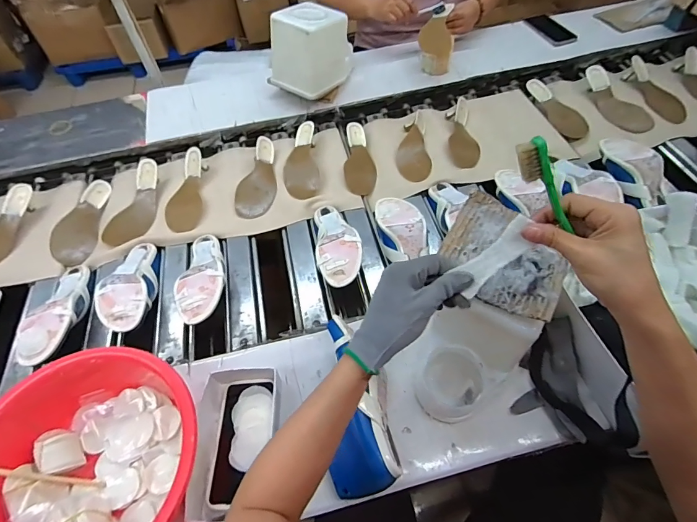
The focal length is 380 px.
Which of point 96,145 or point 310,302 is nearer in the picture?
point 310,302

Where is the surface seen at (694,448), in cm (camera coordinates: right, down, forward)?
(29.2, 15.9, 32.0)

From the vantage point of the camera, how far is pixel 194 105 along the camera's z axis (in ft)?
3.496

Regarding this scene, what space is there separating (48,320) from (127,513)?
359 mm

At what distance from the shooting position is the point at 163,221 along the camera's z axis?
859mm

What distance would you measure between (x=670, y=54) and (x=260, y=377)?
150.4 cm

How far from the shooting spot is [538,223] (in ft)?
1.117

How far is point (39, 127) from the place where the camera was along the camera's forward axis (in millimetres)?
1039

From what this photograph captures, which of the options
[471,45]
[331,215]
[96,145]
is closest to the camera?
[331,215]

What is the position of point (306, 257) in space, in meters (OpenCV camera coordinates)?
(-0.086, -0.007, 0.778)

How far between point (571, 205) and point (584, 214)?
13 mm

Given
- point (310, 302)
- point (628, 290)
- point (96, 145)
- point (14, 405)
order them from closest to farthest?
point (628, 290) → point (14, 405) → point (310, 302) → point (96, 145)

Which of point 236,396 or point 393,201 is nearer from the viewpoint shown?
point 236,396

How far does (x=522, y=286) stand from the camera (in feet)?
1.549

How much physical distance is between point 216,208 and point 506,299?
662 mm

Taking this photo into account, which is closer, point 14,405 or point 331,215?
point 14,405

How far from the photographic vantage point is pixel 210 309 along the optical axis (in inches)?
26.02

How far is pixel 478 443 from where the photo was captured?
537 millimetres

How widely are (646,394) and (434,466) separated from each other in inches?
11.31

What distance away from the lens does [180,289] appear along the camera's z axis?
68.4cm

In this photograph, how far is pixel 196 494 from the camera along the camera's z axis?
0.501 meters

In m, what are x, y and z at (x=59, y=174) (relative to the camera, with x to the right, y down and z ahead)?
(-0.770, -0.231, 1.007)

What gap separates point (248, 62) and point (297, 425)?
1415 millimetres
